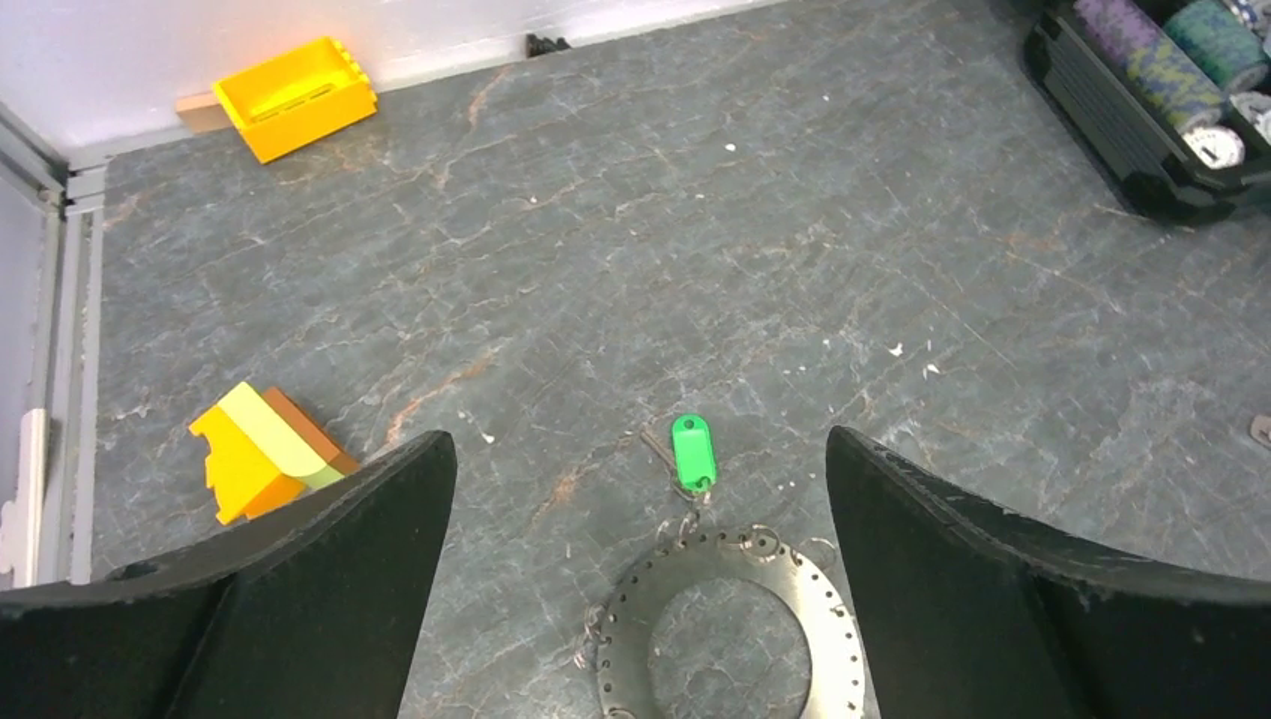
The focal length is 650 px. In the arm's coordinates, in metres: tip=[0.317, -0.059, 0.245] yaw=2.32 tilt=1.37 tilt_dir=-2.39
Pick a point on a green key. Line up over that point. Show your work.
Green key: at (690, 433)
Spot straight below the gripper: (649, 596)
Gap right in the picture ≈ 0.026 m
Gap up in the picture ≈ 0.094 m
Picture right, in the arm's axes = (cos(yaw), sin(yaw)) = (cos(2.32), sin(2.32)) = (-0.681, 0.732)
Picture up, in the arm's axes = (-sin(yaw), cos(yaw)) = (-0.732, -0.681)
Move = gap right * picture right + gap up * picture up = 0.026 * (-0.681, 0.732) + 0.094 * (-0.732, -0.681) = (-0.087, -0.045) m
Target = tip + move = (0.317, -0.059) + (-0.087, -0.045) = (0.230, -0.104) m
Distance to move = sqrt((-0.087)^2 + (-0.045)^2) = 0.098 m
Lined up already (within 0.02 m)? 0.098 >= 0.02, so no
